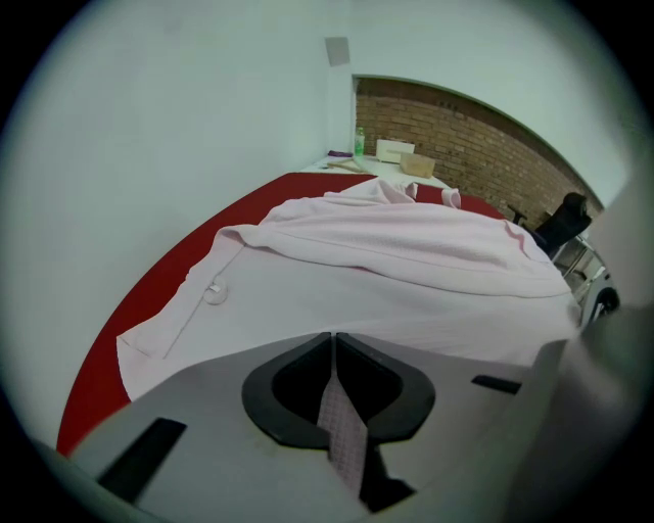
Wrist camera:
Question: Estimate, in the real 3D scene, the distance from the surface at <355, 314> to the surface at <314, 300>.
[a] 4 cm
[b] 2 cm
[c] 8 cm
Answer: [a]

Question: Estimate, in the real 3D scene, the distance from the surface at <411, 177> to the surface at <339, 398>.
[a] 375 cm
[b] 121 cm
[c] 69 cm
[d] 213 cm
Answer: [c]

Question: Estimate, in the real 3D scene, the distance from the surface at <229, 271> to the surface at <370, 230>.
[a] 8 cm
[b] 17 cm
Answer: [b]

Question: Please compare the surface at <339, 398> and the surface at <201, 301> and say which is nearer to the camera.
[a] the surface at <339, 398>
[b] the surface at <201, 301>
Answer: [a]

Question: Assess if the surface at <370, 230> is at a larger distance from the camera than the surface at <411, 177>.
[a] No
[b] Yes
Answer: [a]

